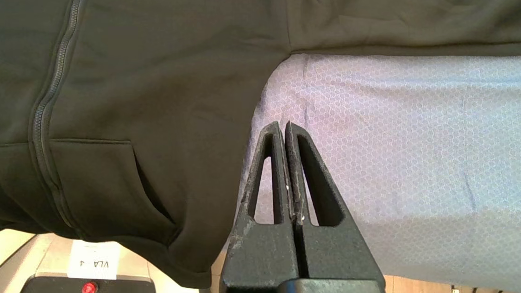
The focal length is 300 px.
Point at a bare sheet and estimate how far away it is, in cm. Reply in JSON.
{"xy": [400, 129], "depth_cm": 32.7}
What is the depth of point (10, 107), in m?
0.33
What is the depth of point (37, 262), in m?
0.58
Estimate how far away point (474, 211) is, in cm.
29.9
